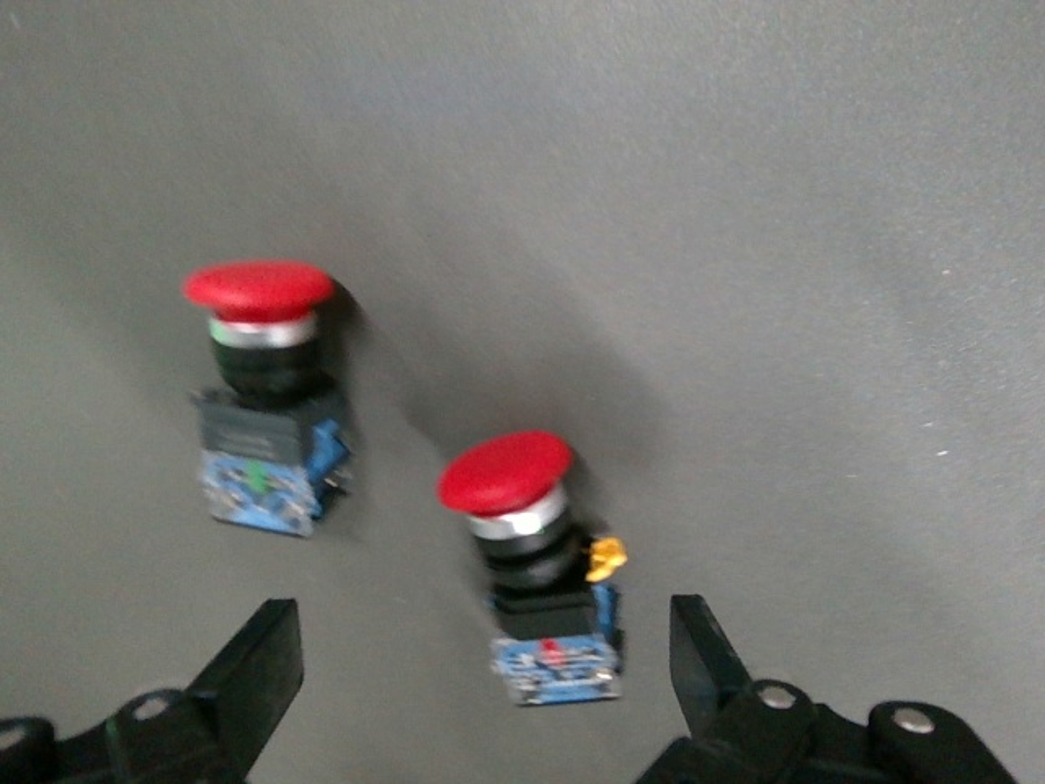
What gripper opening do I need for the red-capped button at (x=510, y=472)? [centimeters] 3.8 cm.
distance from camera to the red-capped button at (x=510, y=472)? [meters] 0.167 m.
